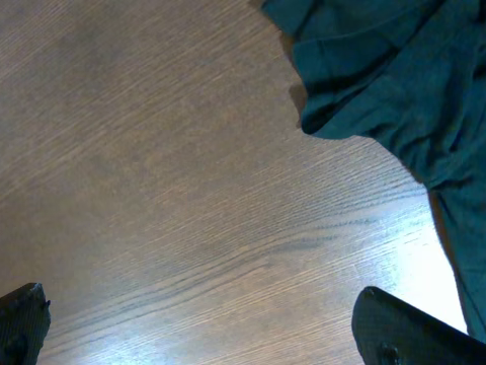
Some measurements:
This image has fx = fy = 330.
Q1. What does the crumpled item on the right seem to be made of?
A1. It seems to be made of soft fabric.

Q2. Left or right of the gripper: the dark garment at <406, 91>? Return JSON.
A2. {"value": "right"}

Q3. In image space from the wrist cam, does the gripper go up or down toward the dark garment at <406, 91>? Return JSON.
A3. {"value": "up"}

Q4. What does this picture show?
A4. A dark teal cloth lies on a brown wood-grain surface, with dark gripper fingers visible at the bottom corners.

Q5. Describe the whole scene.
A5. The view looks down on a brown surface with wood grain running diagonally across it. A dark teal, wrinkled cloth lies along the upper right and right edge, and light shines on the surface at the lower right. The dark tips of a gripper poke in at the two bottom corners, and most of the surface is empty.

